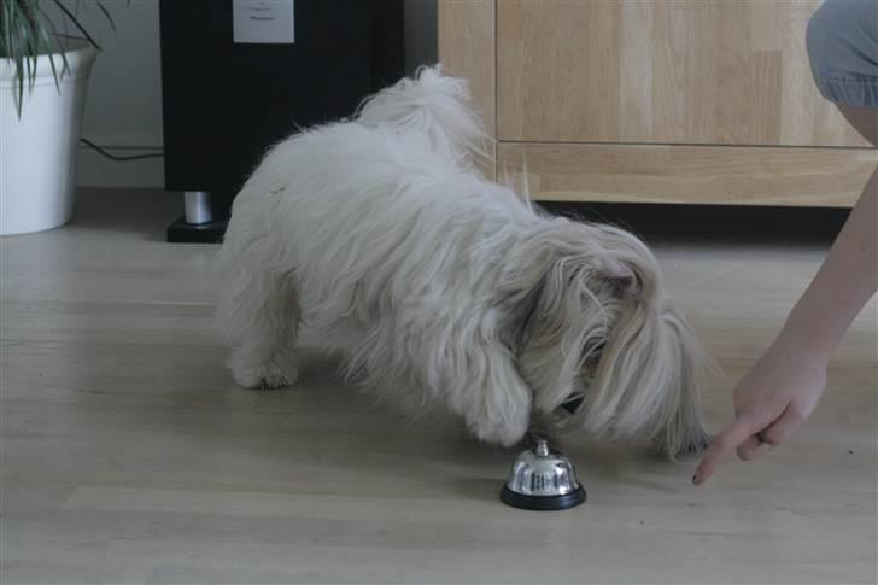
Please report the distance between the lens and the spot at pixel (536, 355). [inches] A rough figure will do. 82 inches
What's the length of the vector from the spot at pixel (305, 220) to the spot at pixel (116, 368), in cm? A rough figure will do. 40 centimeters
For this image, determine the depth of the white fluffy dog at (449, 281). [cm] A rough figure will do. 209 centimeters
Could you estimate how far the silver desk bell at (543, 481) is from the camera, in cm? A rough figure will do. 208 centimeters
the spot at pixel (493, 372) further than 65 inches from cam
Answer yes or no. yes
